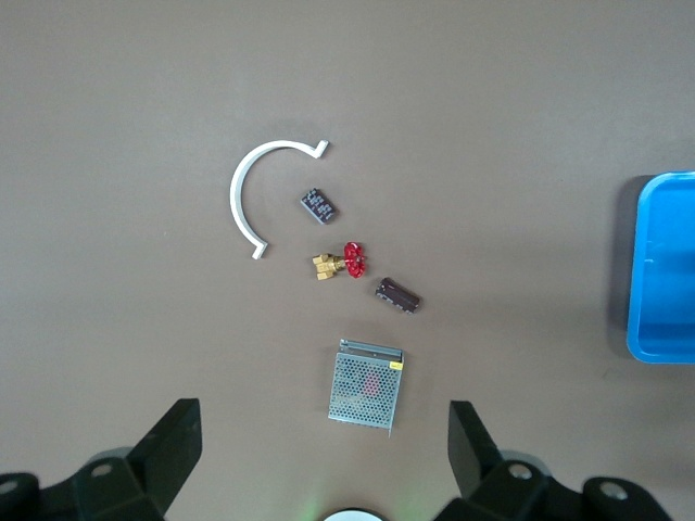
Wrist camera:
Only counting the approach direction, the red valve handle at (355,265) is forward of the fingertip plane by 432mm.
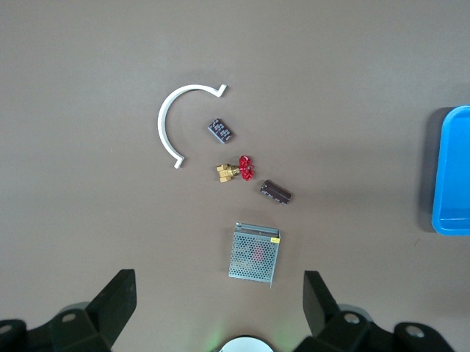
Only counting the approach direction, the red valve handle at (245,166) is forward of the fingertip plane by 415mm.
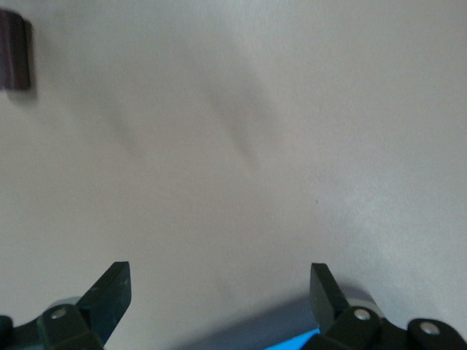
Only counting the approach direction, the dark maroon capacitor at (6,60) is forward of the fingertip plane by 86mm.
